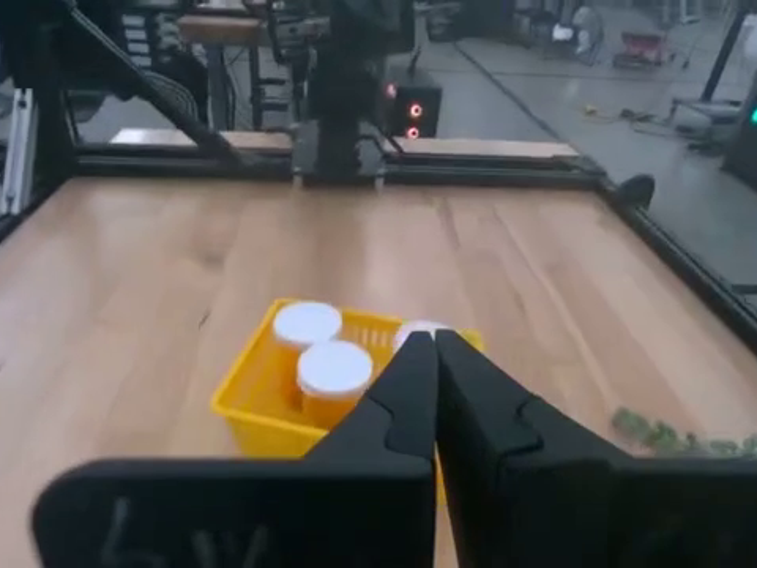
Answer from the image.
1. Teleop here, how wide is the white cap located at 336,363 so I can set the jaws in m?
0.043
2. what depth is the basket located at 276,434 at
Give it in m.
0.292
3. i need the depth for the white cap located at 336,363
Give it in m.
0.315
